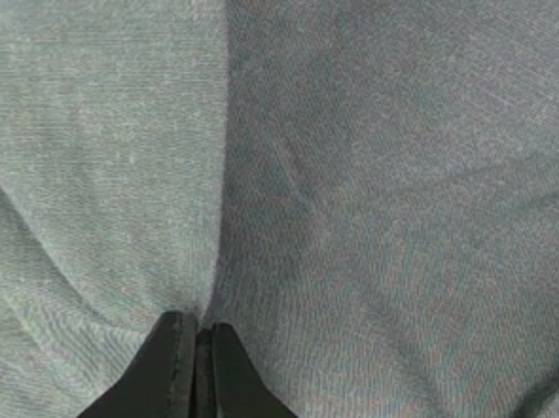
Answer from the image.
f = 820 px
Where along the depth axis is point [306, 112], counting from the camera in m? I'd estimate 0.160 meters.
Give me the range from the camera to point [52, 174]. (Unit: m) It's about 0.147 meters away.
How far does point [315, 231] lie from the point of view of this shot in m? The depth is 0.167 meters.
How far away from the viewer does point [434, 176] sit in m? It's roughly 0.157 meters from the lens.
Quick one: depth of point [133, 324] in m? 0.158 meters from the camera.
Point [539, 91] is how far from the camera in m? Maybe 0.146 meters.
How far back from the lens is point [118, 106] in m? Roughly 0.140 meters from the viewpoint.
